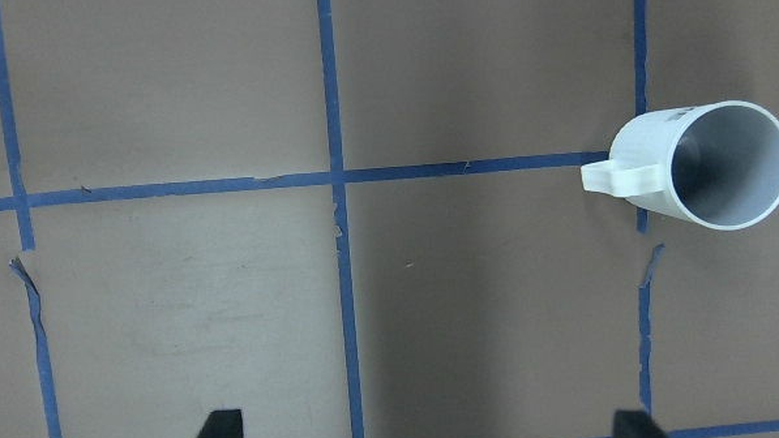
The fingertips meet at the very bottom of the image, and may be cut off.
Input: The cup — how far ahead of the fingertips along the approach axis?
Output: 31.6cm
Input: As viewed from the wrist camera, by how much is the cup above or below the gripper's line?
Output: up by 5.5cm
